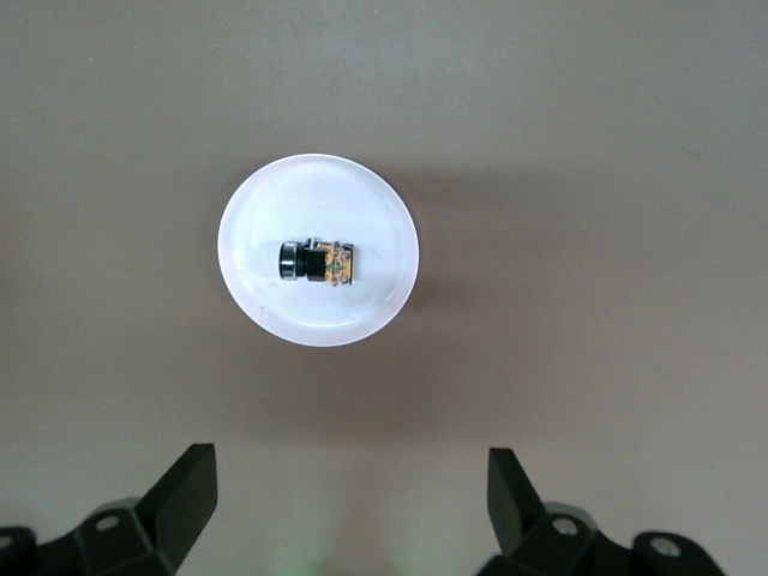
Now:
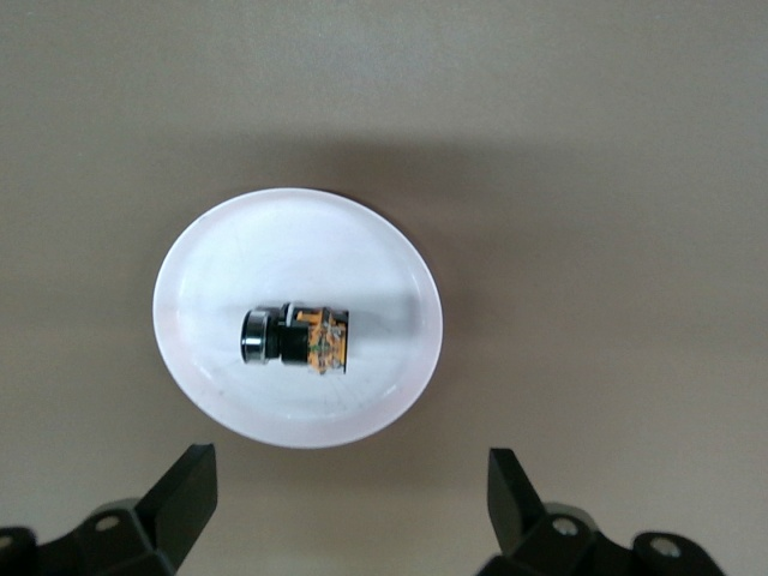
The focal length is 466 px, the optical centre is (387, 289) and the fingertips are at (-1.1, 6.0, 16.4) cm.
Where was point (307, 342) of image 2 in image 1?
[324, 262]
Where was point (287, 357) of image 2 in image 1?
[310, 273]
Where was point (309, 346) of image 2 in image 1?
[325, 265]
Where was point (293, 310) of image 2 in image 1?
[314, 241]
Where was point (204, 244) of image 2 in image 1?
[252, 196]
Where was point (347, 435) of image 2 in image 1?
[353, 336]
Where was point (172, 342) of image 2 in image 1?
[230, 269]
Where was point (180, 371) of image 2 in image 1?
[235, 290]
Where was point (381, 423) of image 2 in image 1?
[377, 326]
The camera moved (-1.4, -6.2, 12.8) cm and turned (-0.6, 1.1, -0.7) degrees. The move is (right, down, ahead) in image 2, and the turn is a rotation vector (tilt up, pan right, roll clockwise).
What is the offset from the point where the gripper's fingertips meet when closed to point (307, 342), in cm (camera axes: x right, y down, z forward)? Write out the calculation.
Match in image 1: (324, 262)
Lens distortion: small
Corrected for the turn = (324, 262) rotated by (0.6, -1.1, 0.7) degrees = (315, 256)
Parallax in y = 256 - 342 = -86 px
Pixels from centre = 256 - 289 = -33 px
Depth = (focal length * move down - pixels from centre * move ahead) / parallax = (466 * (-6.2) - (-33) * 12.8) / (-86) = (-2889.2 - (-422.4)) / (-86) = -2466.8 / (-86) = 28.7 cm
Right of the camera = (x - centre x) * depth / focal length = (307 - 387) * 28.7 / 466 = -4.9 cm
Down from the camera = (y - centre y) * depth / focal length = (342 - 289) * 28.7 / 466 = 3.3 cm
Offset = (right, down, depth) - fingertips = (-4.9, 3.3, 28.7) - (-1.1, 6.0, 16.4) = (-3.8, -2.7, 12.3) cm
Is that point where the fingertips would close? no
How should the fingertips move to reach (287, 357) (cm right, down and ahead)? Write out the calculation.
Match in image 1: (310, 273)
Lens distortion: small
Corrected for the turn = (310, 273) rotated by (0.6, -1.1, 0.7) degrees = (301, 267)
Parallax in y = 267 - 357 = -90 px
Pixels from centre = 267 - 289 = -22 px
Depth = (focal length * move down - pixels from centre * move ahead) / parallax = (466 * (-6.2) - (-22) * 12.8) / (-90) = (-2889.2 - (-281.6)) / (-90) = -2607.6 / (-90) = 29.0 cm
Right of the camera = (x - centre x) * depth / focal length = (287 - 387) * 29.0 / 466 = -6.2 cm
Down from the camera = (y - centre y) * depth / focal length = (357 - 289) * 29.0 / 466 = 4.2 cm
Offset = (right, down, depth) - fingertips = (-6.2, 4.2, 29.0) - (-1.1, 6.0, 16.4) = (-5.1, -1.8, 12.6) cm
Is that point where the fingertips would close? no
